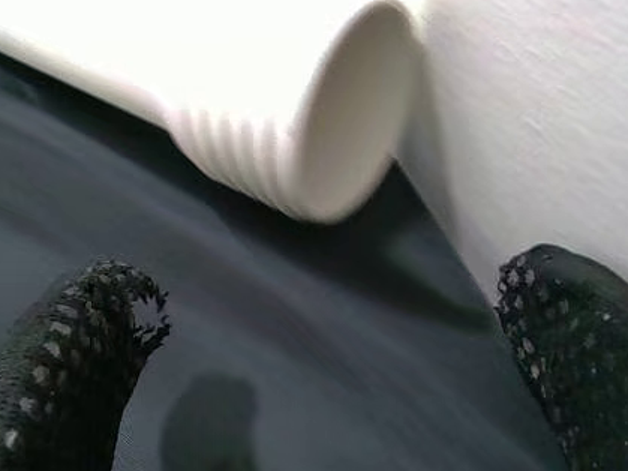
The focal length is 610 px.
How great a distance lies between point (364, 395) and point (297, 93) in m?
0.064

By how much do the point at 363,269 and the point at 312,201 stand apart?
0.101 ft

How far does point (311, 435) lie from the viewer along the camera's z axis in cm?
12.5

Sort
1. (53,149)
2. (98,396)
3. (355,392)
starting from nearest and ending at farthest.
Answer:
(98,396)
(355,392)
(53,149)

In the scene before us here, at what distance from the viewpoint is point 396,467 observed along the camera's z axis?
117mm

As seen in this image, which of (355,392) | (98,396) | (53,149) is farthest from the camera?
(53,149)

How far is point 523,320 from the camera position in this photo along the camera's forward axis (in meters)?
0.100

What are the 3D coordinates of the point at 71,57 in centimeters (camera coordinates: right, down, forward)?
(-6.9, -5.0, 17.0)

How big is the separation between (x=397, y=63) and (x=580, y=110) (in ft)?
0.163

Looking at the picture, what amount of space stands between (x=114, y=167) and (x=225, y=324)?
68 millimetres

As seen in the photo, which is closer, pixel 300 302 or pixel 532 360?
pixel 532 360

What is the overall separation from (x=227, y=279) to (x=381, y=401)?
5.2 cm

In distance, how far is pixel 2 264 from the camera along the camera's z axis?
159 mm

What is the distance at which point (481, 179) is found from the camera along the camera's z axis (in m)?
0.130

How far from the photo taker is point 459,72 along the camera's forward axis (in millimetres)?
124

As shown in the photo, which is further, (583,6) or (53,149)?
(53,149)

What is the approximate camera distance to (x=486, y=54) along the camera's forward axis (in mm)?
113

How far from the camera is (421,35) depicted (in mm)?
132

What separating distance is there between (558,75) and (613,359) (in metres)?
0.045

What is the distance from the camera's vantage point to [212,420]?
0.423 feet

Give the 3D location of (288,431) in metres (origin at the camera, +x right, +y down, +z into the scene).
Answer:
(-0.005, 0.041, 0.126)

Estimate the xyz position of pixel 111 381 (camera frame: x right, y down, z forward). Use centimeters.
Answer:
(-2.8, 2.0, 8.2)

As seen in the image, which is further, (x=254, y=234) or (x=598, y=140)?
(x=254, y=234)
